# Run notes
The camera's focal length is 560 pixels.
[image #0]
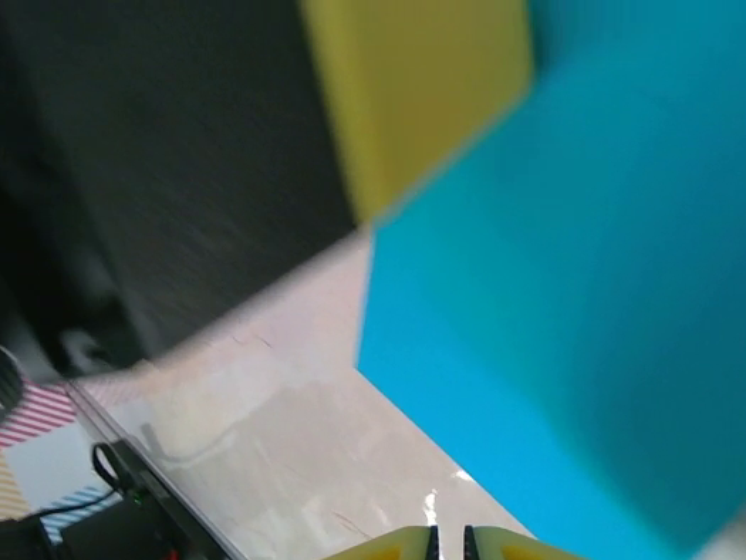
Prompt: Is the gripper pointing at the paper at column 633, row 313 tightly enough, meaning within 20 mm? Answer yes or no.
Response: No

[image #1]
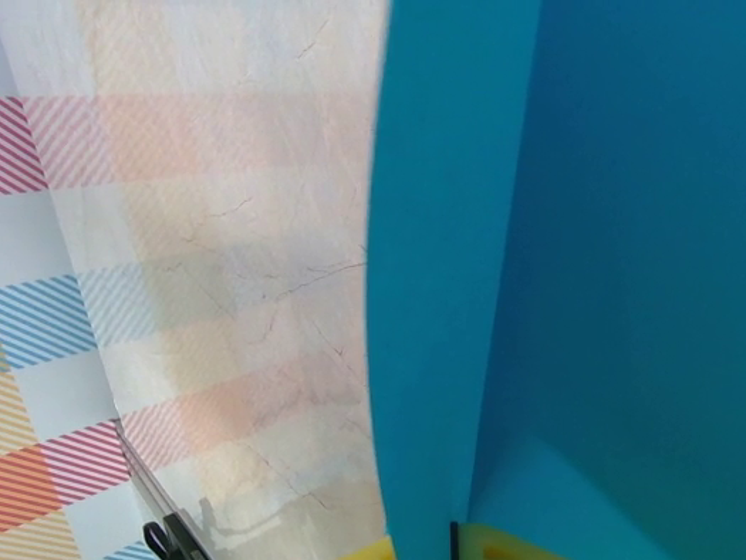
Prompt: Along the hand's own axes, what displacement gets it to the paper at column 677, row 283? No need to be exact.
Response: 32 mm to the right / 45 mm up / 8 mm forward

